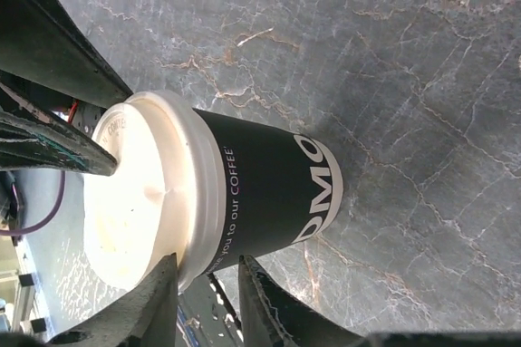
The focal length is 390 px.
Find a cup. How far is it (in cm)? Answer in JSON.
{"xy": [221, 190], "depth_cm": 14.5}
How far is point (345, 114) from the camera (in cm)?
21.2
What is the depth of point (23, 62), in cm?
16.8
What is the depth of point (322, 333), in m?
0.07
